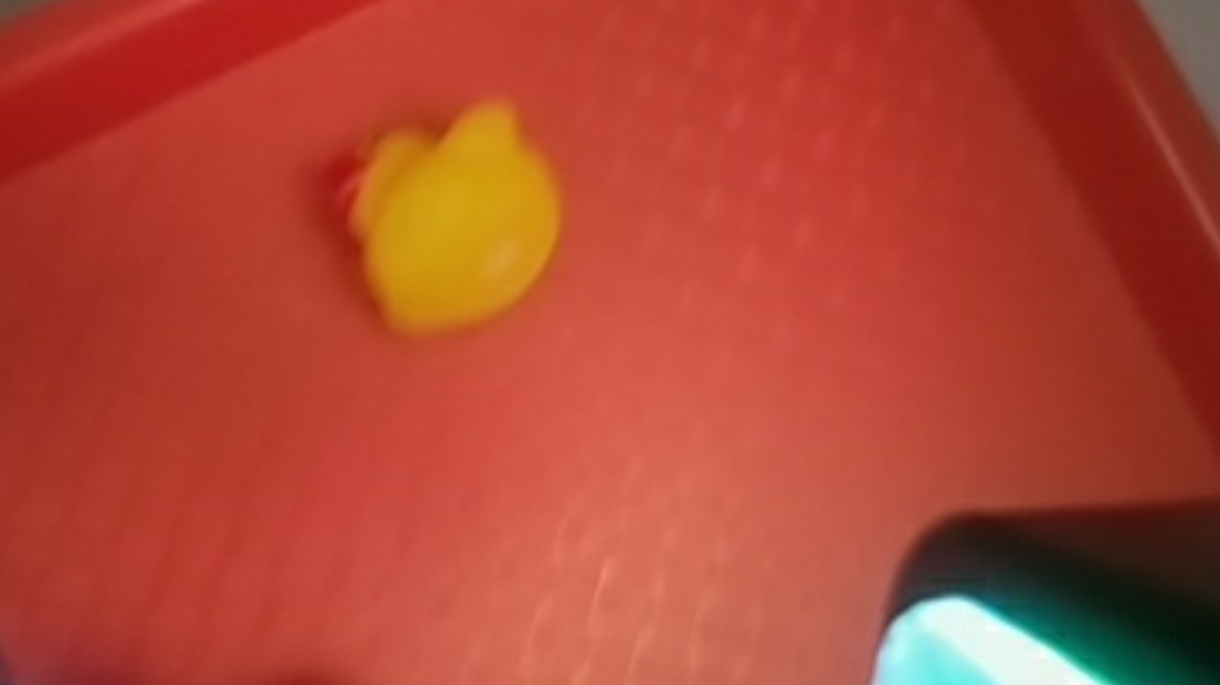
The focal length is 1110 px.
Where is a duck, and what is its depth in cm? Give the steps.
Position in the image: (449, 222)
Edge pixels: (358, 253), (555, 187)
Span in the image = √((555 - 358)² + (253 - 187)²) = 208 px
True span ≈ 3.0 cm
Distance = focal length × true span / span in the image = 1110 × 3.0 / 208 = 16.0 cm
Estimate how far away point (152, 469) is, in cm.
16.2
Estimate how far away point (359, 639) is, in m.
0.16
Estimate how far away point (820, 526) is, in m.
0.17
